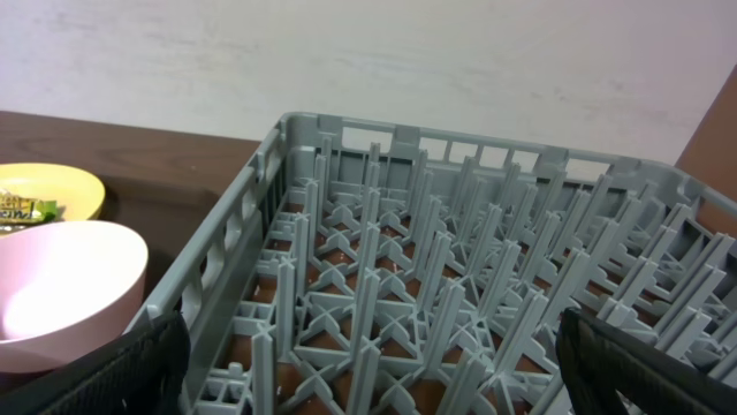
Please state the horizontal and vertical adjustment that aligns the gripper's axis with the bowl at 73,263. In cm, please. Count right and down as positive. [-23.2, 9.2]
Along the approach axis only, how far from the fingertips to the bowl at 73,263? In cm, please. 17.4
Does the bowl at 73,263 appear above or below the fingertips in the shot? above
